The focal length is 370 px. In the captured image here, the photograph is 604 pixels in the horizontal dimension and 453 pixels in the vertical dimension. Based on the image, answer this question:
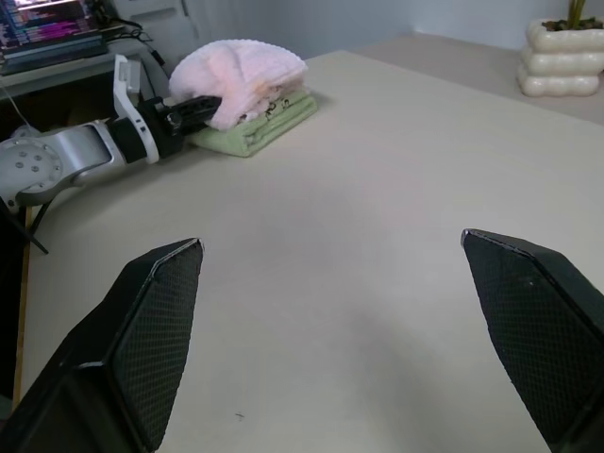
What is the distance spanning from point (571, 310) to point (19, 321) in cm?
35.4

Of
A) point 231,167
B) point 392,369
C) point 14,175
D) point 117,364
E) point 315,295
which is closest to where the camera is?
point 117,364

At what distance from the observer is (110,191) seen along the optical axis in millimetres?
436

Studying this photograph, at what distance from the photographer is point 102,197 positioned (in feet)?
1.400

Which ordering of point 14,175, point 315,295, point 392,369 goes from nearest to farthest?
point 392,369, point 315,295, point 14,175

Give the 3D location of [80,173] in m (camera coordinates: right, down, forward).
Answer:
(-0.225, -0.054, 0.385)

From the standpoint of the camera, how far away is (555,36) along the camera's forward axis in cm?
45.6

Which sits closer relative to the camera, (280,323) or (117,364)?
(117,364)

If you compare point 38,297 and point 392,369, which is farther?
point 38,297

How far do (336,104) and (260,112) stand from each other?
14.0 cm

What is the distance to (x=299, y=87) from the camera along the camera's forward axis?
508mm

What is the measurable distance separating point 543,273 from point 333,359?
0.569ft

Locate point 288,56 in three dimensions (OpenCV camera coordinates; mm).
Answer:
(-11, -216, 477)

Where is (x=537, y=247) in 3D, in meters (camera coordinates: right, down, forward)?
(0.050, 0.005, 0.077)

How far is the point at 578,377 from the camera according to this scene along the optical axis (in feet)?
0.199

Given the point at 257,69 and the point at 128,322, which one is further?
the point at 257,69

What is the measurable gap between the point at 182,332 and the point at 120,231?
32.7 centimetres

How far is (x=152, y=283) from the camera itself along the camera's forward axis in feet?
0.227

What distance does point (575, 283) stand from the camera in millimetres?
66

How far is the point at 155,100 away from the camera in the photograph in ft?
1.408

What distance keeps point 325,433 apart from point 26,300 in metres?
0.269

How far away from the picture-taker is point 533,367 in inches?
2.81

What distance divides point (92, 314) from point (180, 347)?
0.022 metres
